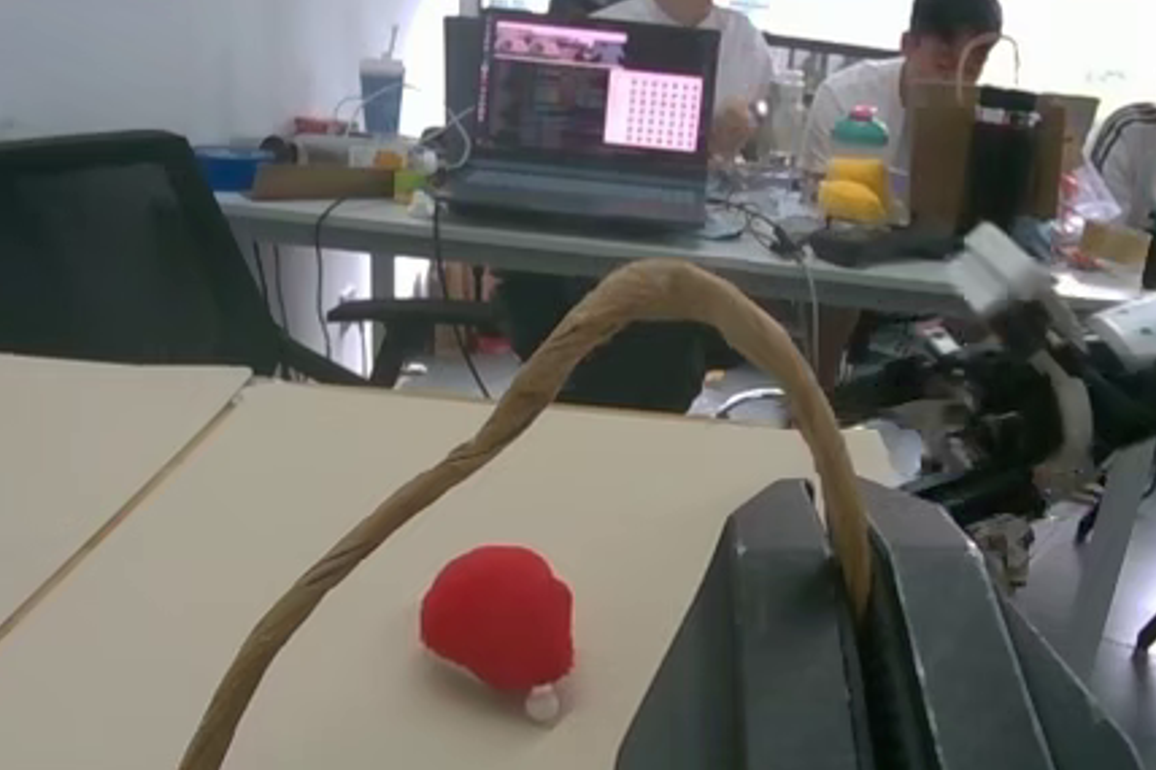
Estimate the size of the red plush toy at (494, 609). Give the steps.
Real span ≈ 6.4 cm
Opposite edges: (441, 575), (570, 659)
Span in pixels = √((570 − 441)² + (659 − 575)²) = 154 px
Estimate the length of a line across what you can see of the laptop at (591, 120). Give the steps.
Real span ≈ 31.1 cm
Opposite edges: (479, 112), (708, 129)
Span in pixels = √((708 − 479)² + (129 − 112)²) = 230 px
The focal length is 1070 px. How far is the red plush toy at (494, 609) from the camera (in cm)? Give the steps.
Distance = focal length × real span ÷ span in pixels = 1070 × 6.4 ÷ 154 = 44.5 cm
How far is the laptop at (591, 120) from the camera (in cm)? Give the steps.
Distance = focal length × real span ÷ span in pixels = 1070 × 31.1 ÷ 230 = 144.7 cm
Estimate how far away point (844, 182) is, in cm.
135.2
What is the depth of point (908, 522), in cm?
8.1
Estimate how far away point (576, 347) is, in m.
0.09
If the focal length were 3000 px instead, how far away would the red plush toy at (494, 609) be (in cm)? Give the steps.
Distance = focal length × real span ÷ span in pixels = 3000 × 6.4 ÷ 154 = 124.7 cm
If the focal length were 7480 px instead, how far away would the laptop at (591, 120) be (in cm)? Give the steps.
Distance = focal length × real span ÷ span in pixels = 7480 × 31.1 ÷ 230 = 1011.4 cm
